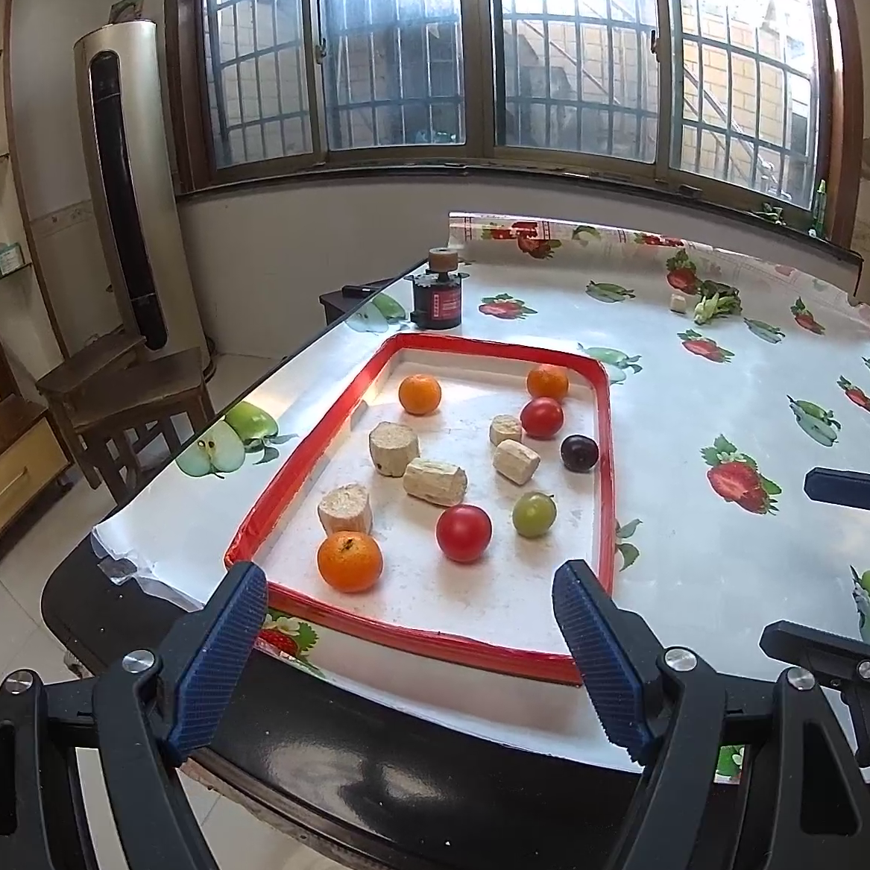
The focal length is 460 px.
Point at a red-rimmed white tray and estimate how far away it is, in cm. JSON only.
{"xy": [487, 613], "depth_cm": 23.4}
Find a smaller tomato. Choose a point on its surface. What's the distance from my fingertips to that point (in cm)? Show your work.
Where the fingertips would meet: at (407, 564), depth ≈ 13.1 cm
Smaller tomato: at (462, 528), depth ≈ 25.0 cm
Forward = object depth - fingertip depth = 25.0 - 13.1 = 11.9 cm
Right of the fingertips ≈ 3.0 cm
Down from the fingertips ≈ 1.2 cm
Total distance = sqrt(forward^2 + right^2 + down^2) = sqrt(11.9^2 + 3.0^2 + 1.2^2) = 12.3 cm
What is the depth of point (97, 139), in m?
1.18
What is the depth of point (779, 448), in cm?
32.7
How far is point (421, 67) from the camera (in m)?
1.30
